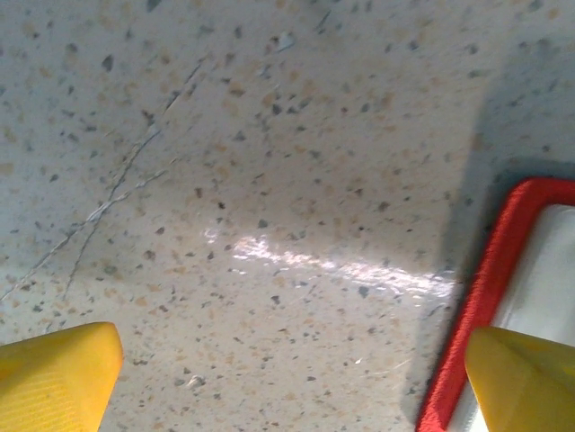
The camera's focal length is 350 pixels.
Compute the depth of point x=247, y=126 in camera coordinates. Answer: Approx. 4 inches
Could you work out the distance between point x=400, y=42 and point x=98, y=350? Answer: Approx. 4 inches
So is point x=470, y=103 further from the camera than 2 inches, would you say? Return a boolean. Answer: True
Between point x=241, y=269 and point x=98, y=350, which is further from where the shot was taken? Answer: Point x=241, y=269
How far into the scene is point x=439, y=362, counting from the camera? Answer: Approx. 5 inches
